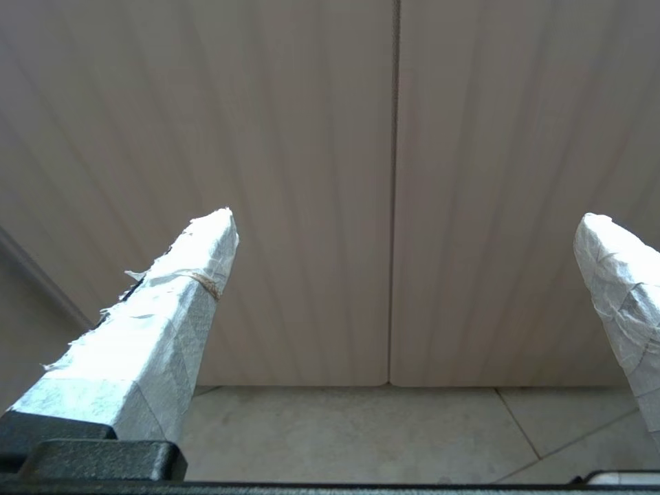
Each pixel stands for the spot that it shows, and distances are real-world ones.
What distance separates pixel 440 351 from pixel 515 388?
24.2 centimetres

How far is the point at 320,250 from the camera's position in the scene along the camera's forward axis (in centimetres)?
50.2

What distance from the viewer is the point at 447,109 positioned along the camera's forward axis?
354mm

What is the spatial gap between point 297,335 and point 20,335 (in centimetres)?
35.6

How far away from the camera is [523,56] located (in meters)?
0.316

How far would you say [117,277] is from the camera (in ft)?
1.890

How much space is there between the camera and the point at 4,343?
592 millimetres

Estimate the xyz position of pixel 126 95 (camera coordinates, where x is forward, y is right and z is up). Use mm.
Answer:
(375, -161, 121)

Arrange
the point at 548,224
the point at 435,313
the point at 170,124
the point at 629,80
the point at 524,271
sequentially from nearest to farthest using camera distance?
the point at 629,80 < the point at 170,124 < the point at 548,224 < the point at 524,271 < the point at 435,313

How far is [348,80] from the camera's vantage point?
0.344 metres

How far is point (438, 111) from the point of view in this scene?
35.6 cm

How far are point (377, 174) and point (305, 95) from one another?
9.8 cm

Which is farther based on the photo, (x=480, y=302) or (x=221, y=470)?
(x=221, y=470)

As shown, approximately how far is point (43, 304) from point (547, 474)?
31.79 inches

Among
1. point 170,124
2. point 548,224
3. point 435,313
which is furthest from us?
point 435,313

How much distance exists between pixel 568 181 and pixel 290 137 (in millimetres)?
257

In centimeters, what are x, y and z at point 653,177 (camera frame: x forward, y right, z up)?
(38.8, 29.9, 6.5)

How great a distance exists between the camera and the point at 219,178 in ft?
1.415

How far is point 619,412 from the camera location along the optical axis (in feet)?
2.450

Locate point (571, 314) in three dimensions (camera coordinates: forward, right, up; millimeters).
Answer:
(569, 322, -89)

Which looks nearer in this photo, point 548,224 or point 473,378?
point 548,224

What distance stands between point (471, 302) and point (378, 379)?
269 mm

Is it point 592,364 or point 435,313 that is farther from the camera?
point 592,364
